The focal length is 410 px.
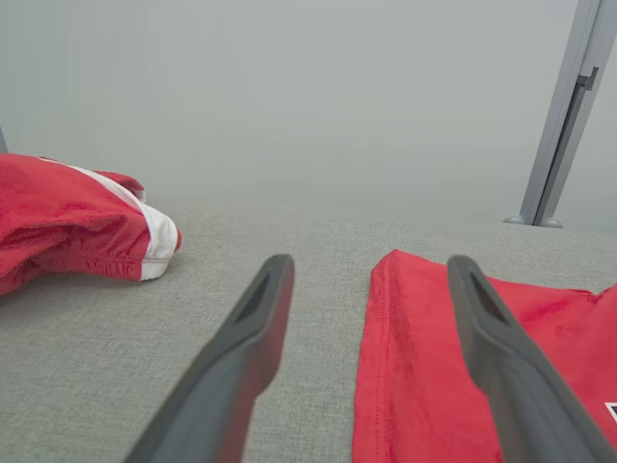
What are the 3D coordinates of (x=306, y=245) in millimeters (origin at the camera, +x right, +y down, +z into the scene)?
(0, 13, 363)

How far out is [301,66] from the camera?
0.655 m

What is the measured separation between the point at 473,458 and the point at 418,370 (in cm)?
5.4

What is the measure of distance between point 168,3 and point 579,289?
68.0 cm

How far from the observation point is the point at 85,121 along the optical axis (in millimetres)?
794

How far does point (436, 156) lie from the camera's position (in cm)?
66.9

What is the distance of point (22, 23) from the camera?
729 millimetres

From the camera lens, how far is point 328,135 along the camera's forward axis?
699 millimetres

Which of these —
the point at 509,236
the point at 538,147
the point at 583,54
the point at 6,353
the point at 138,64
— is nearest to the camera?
the point at 6,353

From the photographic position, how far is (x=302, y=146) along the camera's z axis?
2.361ft

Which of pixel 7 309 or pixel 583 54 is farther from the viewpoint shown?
pixel 583 54

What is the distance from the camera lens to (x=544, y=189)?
66.2 centimetres

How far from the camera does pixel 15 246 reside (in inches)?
10.89

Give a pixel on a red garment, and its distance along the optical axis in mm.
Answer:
(601, 384), 206 mm

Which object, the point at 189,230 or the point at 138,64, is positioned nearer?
the point at 189,230

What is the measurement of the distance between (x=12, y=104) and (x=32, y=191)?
666mm

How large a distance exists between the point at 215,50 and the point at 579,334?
645 millimetres

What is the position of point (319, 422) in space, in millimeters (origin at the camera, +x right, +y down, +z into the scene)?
(6, 98, 209)
